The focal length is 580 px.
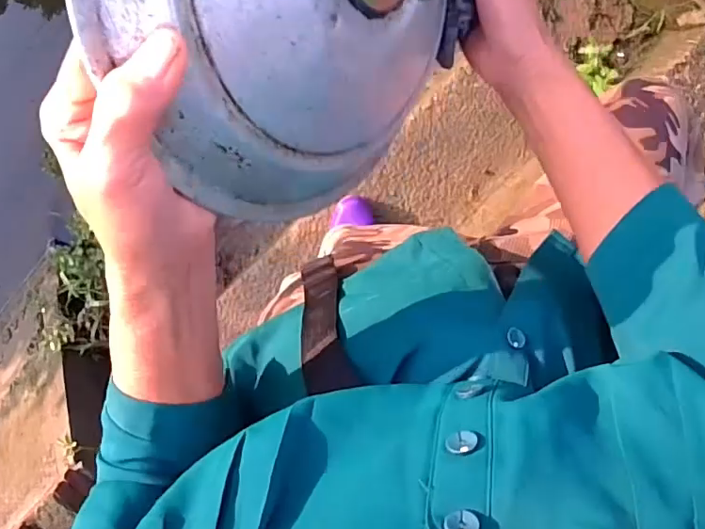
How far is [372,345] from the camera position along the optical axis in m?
0.336

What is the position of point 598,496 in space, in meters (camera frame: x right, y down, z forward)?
(0.093, 0.086, 0.191)

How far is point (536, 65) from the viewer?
0.308 m

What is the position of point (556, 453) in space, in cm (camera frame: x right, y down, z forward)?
(7.9, 7.3, 20.6)

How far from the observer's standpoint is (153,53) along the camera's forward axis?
17.4 cm

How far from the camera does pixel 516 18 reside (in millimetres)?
305

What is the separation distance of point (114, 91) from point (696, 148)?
2.017ft

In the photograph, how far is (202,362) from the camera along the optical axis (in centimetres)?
28.4

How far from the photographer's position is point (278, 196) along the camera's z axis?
0.879 ft

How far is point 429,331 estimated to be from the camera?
333mm

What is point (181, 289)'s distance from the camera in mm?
255

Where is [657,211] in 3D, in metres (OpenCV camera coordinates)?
(0.167, -0.028, 0.285)

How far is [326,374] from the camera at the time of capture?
339mm
